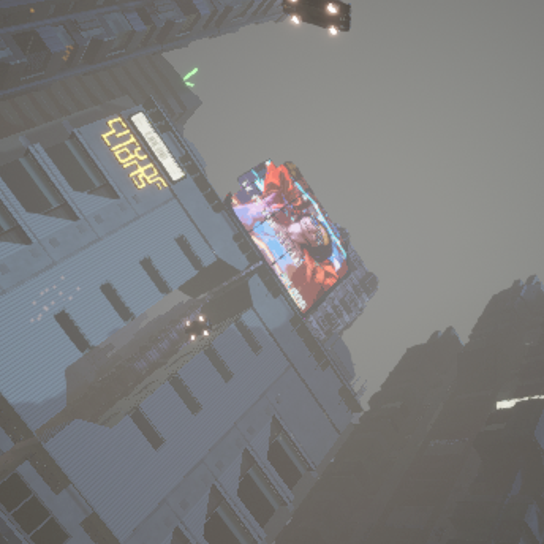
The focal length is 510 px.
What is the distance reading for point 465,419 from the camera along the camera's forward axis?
6724cm

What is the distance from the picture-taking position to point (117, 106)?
2610 inches

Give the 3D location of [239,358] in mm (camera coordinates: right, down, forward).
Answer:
(-4215, 10820, 60612)

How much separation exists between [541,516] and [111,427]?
4104cm

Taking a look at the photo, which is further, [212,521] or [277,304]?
[277,304]

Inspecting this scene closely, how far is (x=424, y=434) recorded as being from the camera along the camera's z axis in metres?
71.0

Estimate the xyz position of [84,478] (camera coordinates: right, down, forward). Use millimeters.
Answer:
(-17795, 19584, 44261)

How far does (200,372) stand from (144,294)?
10.8 metres

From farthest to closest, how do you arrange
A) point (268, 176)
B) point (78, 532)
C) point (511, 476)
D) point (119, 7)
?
point (268, 176) → point (119, 7) → point (511, 476) → point (78, 532)

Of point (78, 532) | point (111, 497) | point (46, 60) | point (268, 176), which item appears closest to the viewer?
point (78, 532)

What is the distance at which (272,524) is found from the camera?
5867cm

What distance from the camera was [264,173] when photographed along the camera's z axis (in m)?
75.3

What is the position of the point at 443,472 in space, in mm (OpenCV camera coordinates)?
(20123, 24142, 59706)

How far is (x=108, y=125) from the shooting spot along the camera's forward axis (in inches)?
2380

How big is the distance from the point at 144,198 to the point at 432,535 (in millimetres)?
49353

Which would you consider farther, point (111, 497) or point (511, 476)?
point (511, 476)

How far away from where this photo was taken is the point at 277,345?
65146 millimetres

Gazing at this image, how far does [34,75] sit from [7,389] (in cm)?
3329

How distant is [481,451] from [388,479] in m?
16.6

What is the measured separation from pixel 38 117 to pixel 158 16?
21963 millimetres

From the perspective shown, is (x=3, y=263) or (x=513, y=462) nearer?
(x=3, y=263)

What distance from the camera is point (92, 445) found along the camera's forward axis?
4584 cm

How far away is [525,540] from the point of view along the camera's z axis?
43212 millimetres
